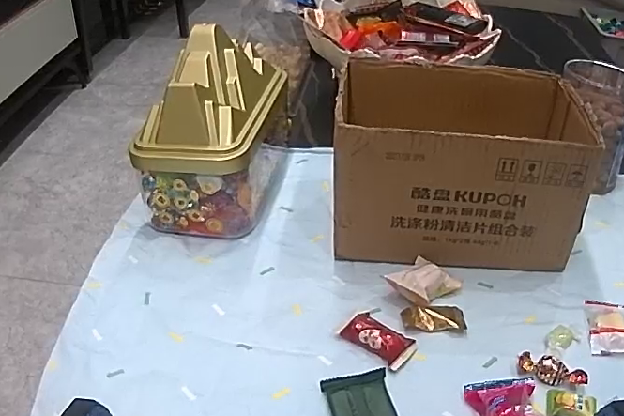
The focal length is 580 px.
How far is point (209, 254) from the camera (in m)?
0.563
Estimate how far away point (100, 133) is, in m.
1.566
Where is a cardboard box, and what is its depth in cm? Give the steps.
Position in the image: (461, 167)
Endpoints: (335, 158), (595, 173)
Size in pixels = sqrt((595 - 335)^2 + (173 - 158)^2) = 260 px
Physical size ≈ 22.8 cm
Distance = focal length * physical size / size in pixels = 580 * 22.8 / 260 = 50.9 cm
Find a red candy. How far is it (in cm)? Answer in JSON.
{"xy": [502, 405], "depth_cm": 40.1}
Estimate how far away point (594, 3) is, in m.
1.915
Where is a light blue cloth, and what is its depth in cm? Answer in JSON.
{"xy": [205, 346], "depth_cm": 47.7}
